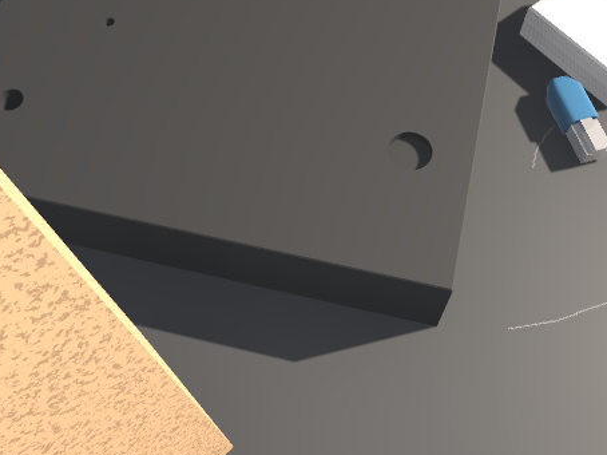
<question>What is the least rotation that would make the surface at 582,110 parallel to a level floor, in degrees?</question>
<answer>around 1°</answer>
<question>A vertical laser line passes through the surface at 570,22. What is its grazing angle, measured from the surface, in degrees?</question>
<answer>around 90°</answer>
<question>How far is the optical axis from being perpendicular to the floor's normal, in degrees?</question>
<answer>around 64°</answer>
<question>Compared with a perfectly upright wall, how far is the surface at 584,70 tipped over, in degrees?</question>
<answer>around 0°</answer>
